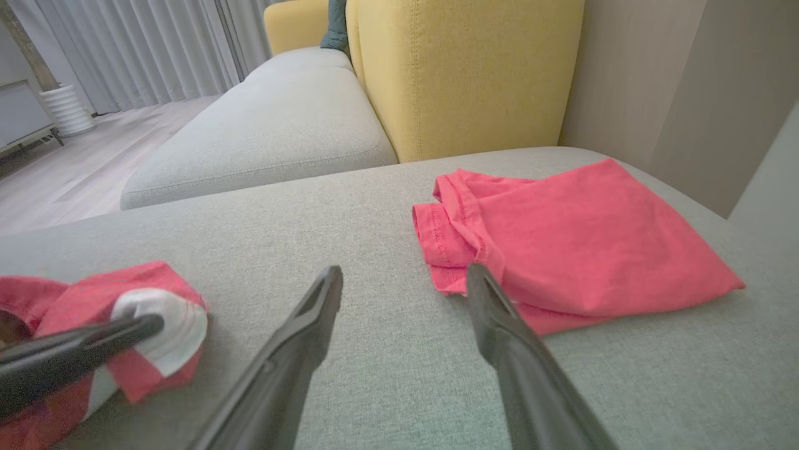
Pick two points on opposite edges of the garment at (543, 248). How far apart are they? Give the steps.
True size ≈ 21.4 cm
Edge pixels: (424, 257), (701, 238)
Size in the image = sqrt((701 - 424)^2 + (257 - 238)^2) = 278 px
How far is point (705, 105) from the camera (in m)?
0.408
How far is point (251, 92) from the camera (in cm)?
105.0
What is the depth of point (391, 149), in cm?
68.3
